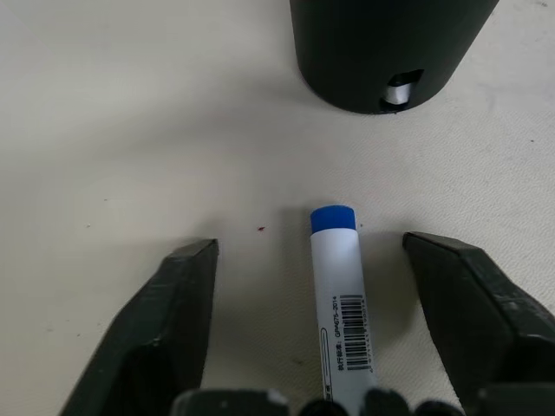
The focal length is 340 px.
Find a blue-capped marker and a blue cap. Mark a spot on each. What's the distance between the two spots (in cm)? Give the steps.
Blue-capped marker: pixel (345, 346), depth ≈ 8.4 cm
Blue cap: pixel (328, 217), depth ≈ 9.6 cm
Gap in the image plane ≈ 3.2 cm
Depth gap = 9.6 - 8.4 = 1.2 cm
Total distance = sqrt(gap in the image plane^2 + depth gap^2) = sqrt(3.2^2 + 1.2^2) = 3.4 cm
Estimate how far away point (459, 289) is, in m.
0.072
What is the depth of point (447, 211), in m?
0.110
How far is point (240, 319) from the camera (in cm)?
9.9
